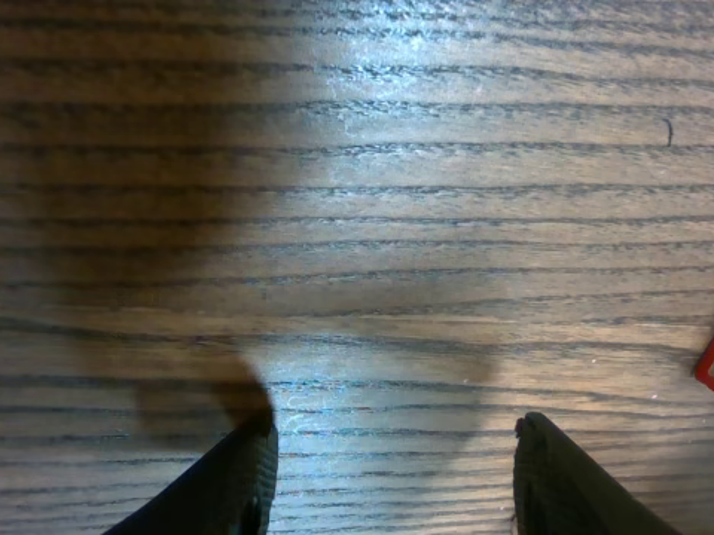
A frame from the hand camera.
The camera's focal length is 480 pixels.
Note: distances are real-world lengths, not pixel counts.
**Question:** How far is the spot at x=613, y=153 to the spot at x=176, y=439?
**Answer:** 10.1 cm.

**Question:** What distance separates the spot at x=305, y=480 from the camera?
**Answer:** 10.4 cm.

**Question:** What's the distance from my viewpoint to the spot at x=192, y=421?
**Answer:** 9.3 cm.

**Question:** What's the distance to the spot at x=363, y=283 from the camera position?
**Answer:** 9.1 cm.

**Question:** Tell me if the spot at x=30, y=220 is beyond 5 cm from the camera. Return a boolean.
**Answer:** True

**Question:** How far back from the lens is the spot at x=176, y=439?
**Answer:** 9.4 cm.

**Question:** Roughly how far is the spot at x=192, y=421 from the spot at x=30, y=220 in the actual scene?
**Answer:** 4.4 cm.

